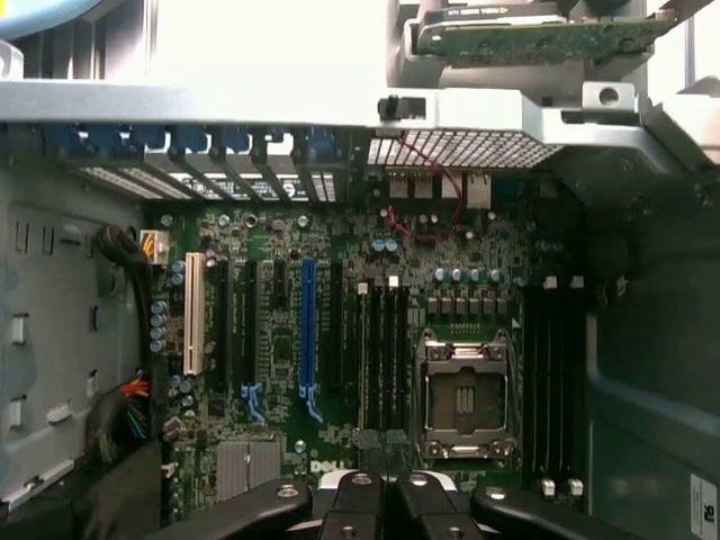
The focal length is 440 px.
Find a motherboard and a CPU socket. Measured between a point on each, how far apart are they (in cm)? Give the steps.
Motherboard: at (323, 334), depth ≈ 32.8 cm
CPU socket: at (468, 393), depth ≈ 32.8 cm
Gap in the image plane ≈ 11.6 cm
Depth gap = 32.8 - 32.8 = 0.0 cm
Total distance = √(gap in the image plane² + depth gap²) = √(11.6² + 0.0²) = 11.6 cm
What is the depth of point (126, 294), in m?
0.305
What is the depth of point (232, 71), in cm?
34.4
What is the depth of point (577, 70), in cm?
34.5
